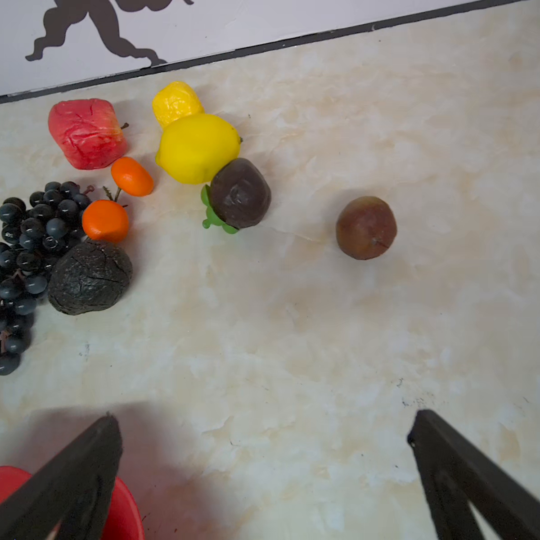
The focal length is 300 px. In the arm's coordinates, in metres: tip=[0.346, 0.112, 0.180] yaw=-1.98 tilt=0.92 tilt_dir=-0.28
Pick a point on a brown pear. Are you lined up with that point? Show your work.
Brown pear: pixel (366, 227)
Spot straight below the gripper: (300, 422)
Offset right in the image ≈ 0.062 m
Offset up in the image ≈ 0.135 m
Image right, in the arm's axes = (cos(yaw), sin(yaw)) = (cos(-1.98), sin(-1.98)) = (-0.398, -0.917)
Image up, in the arm's axes = (-sin(yaw), cos(yaw)) = (0.917, -0.398)
Move = offset right × image right + offset up × image up = 0.062 × (-0.398, -0.917) + 0.135 × (0.917, -0.398) = (0.099, -0.111) m
New position = tip + move = (0.346, 0.112) + (0.099, -0.111) = (0.445, 0.001) m
Length of the move = √(0.099² + (-0.111)²) = 0.149 m
Lined up (within 0.02 m)? 0.149 ≥ 0.02, so no
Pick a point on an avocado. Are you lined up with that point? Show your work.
Avocado: pixel (90, 276)
Spot straight below the gripper: (300, 422)
Offset right in the image ≈ -0.172 m
Offset up in the image ≈ 0.102 m
Image right, in the arm's axes = (cos(yaw), sin(yaw)) = (cos(-1.98), sin(-1.98)) = (-0.398, -0.917)
Image up, in the arm's axes = (-sin(yaw), cos(yaw)) = (0.917, -0.398)
Move = offset right × image right + offset up × image up = -0.172 × (-0.398, -0.917) + 0.102 × (0.917, -0.398) = (0.162, 0.117) m
New position = tip + move = (0.346, 0.112) + (0.162, 0.117) = (0.508, 0.229) m
Length of the move = √(0.162² + 0.117²) = 0.200 m
Lined up (within 0.02 m)? 0.200 ≥ 0.02, so no
